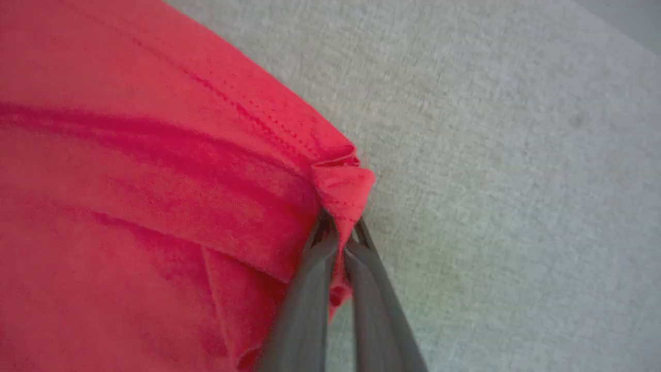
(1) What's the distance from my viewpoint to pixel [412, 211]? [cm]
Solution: About 10.0 centimeters
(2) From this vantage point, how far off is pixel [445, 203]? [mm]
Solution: About 100 millimeters
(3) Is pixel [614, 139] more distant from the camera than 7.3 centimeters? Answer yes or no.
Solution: Yes
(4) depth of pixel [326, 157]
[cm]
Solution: About 9.7 centimeters
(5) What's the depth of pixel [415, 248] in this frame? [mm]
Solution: About 100 millimeters
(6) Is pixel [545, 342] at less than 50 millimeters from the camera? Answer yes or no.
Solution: No
